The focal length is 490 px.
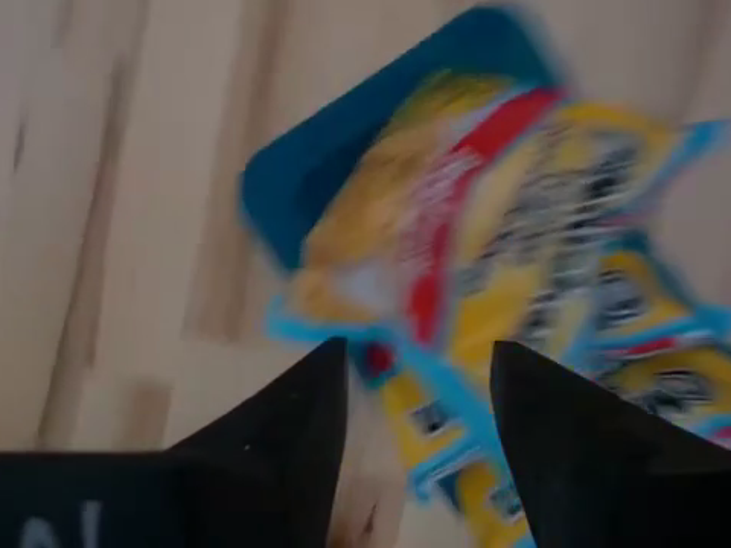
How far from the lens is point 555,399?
0.246 ft

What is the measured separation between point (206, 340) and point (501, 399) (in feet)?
0.633

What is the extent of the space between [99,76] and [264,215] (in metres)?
0.098

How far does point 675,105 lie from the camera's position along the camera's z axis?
9.64 inches

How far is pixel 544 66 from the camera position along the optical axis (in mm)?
239

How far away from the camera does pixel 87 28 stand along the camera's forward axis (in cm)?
22.9

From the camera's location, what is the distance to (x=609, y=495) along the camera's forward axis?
0.061 meters

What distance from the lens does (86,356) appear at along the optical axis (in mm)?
254

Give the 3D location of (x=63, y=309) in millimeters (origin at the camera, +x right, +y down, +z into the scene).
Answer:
(-151, 18, 250)

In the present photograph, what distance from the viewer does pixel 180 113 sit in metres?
0.237

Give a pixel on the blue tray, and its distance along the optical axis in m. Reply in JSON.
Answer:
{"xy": [291, 160], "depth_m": 0.241}

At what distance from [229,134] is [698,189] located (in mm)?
242

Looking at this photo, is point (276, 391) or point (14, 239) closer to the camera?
point (276, 391)

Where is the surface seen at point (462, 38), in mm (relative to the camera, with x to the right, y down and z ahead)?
(46, -113, 235)

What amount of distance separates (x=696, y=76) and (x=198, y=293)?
275 mm

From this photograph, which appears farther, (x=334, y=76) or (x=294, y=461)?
(x=334, y=76)

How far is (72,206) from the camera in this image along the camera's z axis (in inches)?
9.51
